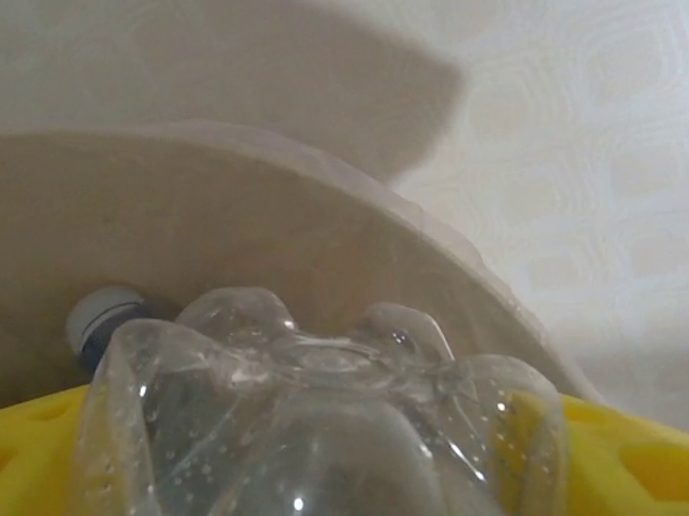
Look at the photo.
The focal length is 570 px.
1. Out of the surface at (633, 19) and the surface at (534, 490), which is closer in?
The surface at (534, 490)
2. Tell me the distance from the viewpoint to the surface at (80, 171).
171 mm
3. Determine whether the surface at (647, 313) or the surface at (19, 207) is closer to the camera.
The surface at (19, 207)
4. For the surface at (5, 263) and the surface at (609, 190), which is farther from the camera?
The surface at (609, 190)
